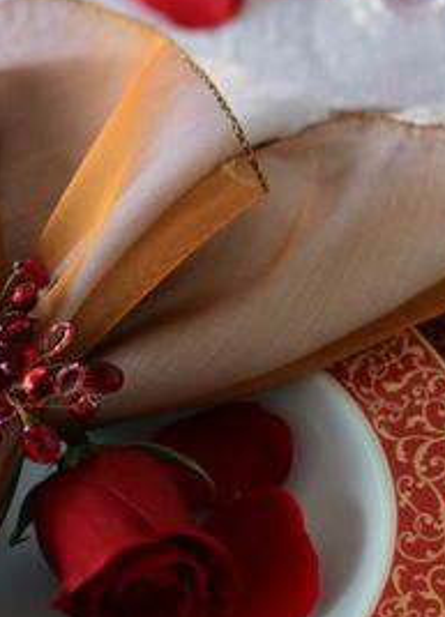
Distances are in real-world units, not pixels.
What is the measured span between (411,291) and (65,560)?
0.17 meters

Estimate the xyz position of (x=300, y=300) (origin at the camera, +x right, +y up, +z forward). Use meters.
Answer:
(0.03, 0.00, 0.62)

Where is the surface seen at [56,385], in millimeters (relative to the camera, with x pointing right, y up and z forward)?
(-53, -25, 570)

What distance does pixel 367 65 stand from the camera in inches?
32.6

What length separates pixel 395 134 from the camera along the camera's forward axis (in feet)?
2.20

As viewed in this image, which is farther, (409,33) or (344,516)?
(409,33)

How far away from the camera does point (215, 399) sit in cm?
62

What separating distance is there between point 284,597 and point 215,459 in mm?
66

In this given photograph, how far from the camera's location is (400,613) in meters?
0.56

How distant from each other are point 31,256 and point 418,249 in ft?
0.46

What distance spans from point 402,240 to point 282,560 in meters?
0.13

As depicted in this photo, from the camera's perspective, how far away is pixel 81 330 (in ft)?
1.97

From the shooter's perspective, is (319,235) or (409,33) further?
(409,33)

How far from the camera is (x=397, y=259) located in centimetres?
64

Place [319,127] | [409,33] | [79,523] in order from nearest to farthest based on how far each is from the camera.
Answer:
[79,523], [319,127], [409,33]

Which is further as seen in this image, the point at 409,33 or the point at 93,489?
the point at 409,33

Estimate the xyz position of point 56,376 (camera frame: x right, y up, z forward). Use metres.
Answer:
(-0.05, -0.02, 0.57)

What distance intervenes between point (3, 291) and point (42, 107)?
9cm

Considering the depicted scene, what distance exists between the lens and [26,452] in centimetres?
56

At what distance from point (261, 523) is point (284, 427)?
0.05m

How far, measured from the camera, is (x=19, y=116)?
2.19 feet

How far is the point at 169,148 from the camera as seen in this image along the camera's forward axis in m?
0.60

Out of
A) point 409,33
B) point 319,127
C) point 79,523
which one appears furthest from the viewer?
point 409,33
